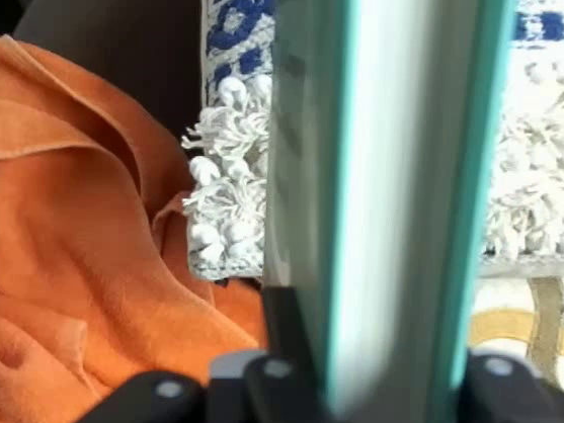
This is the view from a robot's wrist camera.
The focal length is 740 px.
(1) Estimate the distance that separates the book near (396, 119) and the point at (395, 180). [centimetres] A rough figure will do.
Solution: 1 centimetre
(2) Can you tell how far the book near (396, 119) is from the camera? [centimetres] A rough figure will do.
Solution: 11 centimetres
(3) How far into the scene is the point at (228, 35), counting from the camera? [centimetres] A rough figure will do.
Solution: 44 centimetres
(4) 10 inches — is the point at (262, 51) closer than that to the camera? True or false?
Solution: false
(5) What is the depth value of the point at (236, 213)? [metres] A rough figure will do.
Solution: 0.38 metres
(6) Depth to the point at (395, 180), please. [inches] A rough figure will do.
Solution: 4 inches
